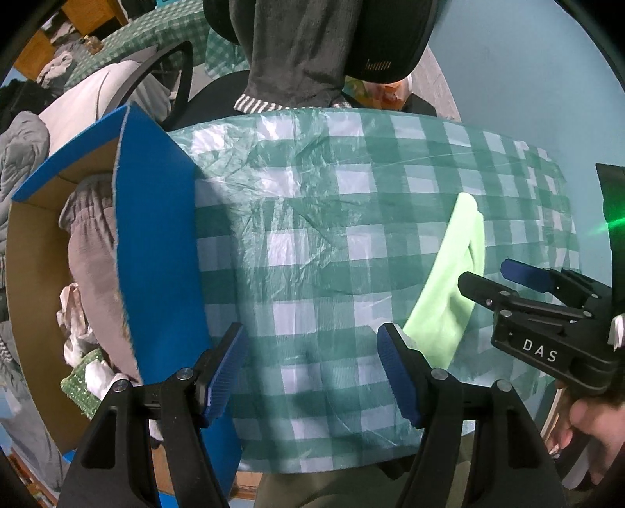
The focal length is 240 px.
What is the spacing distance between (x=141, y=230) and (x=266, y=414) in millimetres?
194

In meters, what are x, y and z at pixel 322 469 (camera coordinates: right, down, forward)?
(0.013, 0.230, 0.195)

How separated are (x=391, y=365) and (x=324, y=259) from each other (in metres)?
0.12

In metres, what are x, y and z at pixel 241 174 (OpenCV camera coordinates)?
(-0.065, -0.082, 0.204)

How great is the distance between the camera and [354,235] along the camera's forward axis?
0.677 feet

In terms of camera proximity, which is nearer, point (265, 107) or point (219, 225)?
point (219, 225)

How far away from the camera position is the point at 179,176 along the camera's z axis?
16.8cm

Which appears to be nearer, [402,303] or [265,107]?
[402,303]

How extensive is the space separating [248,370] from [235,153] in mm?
203

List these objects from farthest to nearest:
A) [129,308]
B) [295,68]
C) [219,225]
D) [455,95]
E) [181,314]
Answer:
1. [455,95]
2. [295,68]
3. [219,225]
4. [181,314]
5. [129,308]

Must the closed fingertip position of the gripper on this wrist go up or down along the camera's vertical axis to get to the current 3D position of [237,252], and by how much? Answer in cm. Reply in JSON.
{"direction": "up", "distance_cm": 4.4}

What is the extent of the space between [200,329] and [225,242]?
79 millimetres

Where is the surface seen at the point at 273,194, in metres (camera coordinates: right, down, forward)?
(-0.033, -0.061, 0.204)

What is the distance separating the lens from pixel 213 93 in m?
0.43

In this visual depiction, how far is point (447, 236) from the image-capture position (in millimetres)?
203

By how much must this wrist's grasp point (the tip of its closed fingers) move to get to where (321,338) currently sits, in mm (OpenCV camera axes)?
(9, 31, 72)

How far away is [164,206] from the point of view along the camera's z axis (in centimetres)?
14.2

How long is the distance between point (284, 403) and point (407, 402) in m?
0.17

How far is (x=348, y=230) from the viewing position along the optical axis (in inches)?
8.12

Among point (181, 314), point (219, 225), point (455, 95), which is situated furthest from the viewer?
point (455, 95)

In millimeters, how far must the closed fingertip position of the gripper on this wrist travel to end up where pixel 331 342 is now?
82

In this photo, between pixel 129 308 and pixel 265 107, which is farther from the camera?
pixel 265 107

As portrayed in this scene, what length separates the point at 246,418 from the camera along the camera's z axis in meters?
0.20

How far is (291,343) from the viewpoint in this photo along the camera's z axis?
201 mm

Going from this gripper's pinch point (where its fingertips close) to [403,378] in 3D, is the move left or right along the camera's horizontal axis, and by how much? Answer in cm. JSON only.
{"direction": "right", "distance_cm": 3.4}

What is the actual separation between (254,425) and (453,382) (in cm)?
20.7

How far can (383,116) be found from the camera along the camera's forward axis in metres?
0.21
